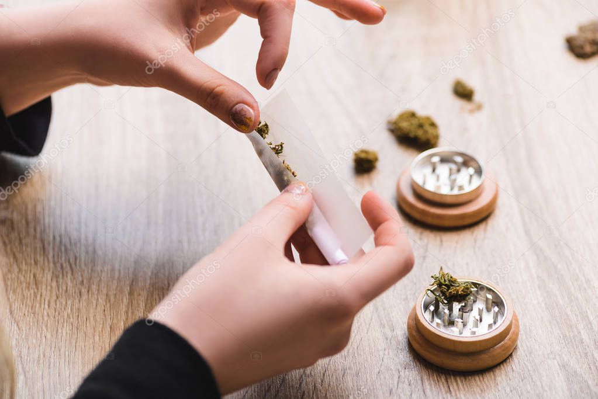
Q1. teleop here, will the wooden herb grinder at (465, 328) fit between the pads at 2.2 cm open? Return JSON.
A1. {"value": false}

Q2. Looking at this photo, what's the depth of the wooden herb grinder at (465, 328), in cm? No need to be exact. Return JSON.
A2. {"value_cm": 47}

